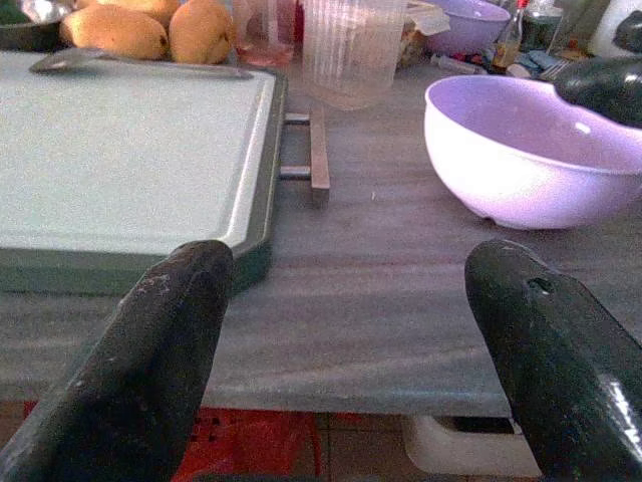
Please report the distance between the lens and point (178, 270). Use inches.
Approx. 3.0 inches.
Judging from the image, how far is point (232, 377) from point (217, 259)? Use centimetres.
Approx. 7.8 centimetres.
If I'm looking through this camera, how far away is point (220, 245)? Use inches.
Approx. 3.8 inches.
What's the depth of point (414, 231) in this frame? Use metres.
Approx. 0.229 metres.
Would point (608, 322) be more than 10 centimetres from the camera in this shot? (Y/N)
N.
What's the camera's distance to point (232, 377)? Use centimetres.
Approx. 15.2 centimetres.
